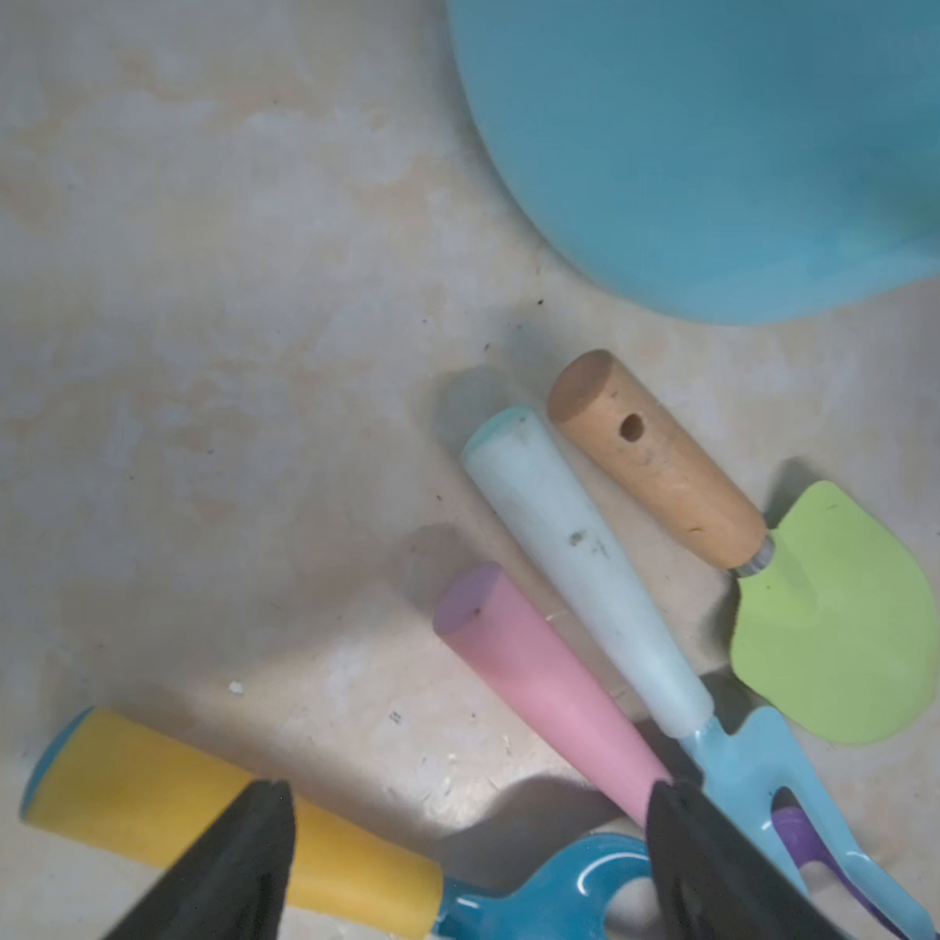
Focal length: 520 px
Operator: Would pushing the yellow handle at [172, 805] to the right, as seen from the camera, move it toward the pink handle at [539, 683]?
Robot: yes
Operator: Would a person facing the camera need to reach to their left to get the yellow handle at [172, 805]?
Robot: no
